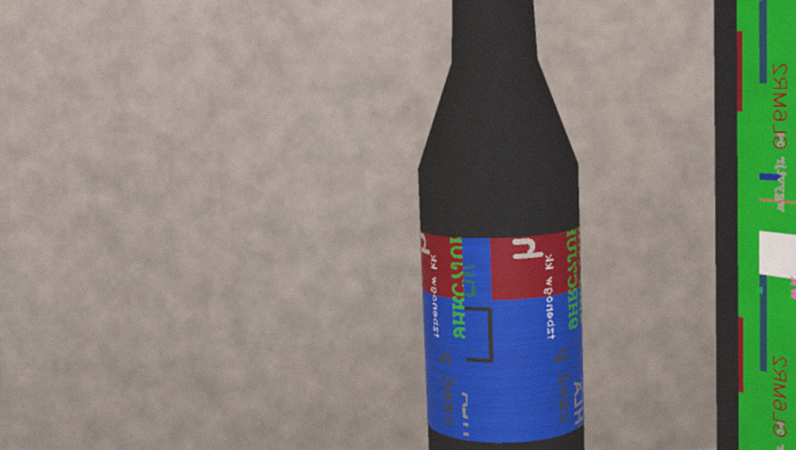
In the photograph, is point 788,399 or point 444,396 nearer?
point 788,399

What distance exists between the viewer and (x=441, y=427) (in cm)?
46.4

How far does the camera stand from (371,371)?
2.826m

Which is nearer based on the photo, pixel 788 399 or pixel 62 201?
pixel 788 399

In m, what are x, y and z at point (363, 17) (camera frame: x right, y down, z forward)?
(-0.075, -0.454, 2.716)

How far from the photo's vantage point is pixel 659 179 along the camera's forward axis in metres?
2.647

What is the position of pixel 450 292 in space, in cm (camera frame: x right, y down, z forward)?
(1.9, 2.4, 45.1)

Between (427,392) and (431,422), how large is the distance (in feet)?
0.037

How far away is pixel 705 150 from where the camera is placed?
2.621 meters

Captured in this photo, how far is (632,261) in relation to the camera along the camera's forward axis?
8.800ft

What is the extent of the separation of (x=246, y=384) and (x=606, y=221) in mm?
910

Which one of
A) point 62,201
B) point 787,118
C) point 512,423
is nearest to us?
point 787,118

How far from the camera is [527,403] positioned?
0.449m

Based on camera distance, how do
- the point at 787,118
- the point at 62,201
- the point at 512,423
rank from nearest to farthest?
1. the point at 787,118
2. the point at 512,423
3. the point at 62,201

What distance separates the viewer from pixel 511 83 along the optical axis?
445 mm

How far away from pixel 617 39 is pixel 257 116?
0.808 m

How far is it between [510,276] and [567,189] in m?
0.038

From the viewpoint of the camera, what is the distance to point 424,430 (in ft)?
9.260

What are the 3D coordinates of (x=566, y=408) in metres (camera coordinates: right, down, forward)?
(0.062, 0.067, 0.457)

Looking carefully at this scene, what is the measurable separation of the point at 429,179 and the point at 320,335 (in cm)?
240.6

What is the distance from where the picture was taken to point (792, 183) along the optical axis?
35.3 centimetres

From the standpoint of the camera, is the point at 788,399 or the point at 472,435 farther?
the point at 472,435

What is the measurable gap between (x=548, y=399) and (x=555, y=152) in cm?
9.0
